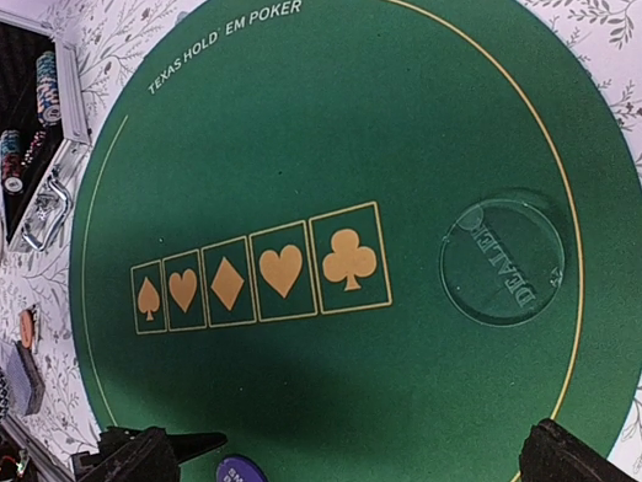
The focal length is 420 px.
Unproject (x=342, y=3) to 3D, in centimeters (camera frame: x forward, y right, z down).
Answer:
(24.4, 1.2, -15.5)

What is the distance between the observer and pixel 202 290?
28.3cm

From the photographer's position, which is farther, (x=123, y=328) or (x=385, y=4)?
(x=123, y=328)

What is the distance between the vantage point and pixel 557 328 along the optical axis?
169 millimetres

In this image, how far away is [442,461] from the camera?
0.626ft

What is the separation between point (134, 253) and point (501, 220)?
28.1 cm

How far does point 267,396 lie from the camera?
9.80 inches

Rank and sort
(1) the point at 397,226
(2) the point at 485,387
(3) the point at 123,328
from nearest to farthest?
(2) the point at 485,387 → (1) the point at 397,226 → (3) the point at 123,328

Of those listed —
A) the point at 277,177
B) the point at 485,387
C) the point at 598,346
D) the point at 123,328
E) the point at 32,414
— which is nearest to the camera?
the point at 598,346

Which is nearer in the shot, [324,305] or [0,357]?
[324,305]

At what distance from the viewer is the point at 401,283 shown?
21.1 cm

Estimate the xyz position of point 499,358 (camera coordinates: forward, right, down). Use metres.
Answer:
(0.182, 0.085, 0.056)

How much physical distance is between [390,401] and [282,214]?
12.5 cm

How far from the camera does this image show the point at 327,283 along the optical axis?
9.18 inches

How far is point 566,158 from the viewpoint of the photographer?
0.566 ft

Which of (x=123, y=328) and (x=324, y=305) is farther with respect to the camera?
(x=123, y=328)

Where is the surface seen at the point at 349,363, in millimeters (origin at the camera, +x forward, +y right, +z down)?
(222, 15, 67)

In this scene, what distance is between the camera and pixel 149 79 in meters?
0.344

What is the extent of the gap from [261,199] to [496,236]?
0.472 ft

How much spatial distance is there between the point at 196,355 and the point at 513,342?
0.689 ft

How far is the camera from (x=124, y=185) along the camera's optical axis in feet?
1.135

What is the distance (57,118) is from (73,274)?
187mm

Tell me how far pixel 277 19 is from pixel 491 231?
8.22 inches
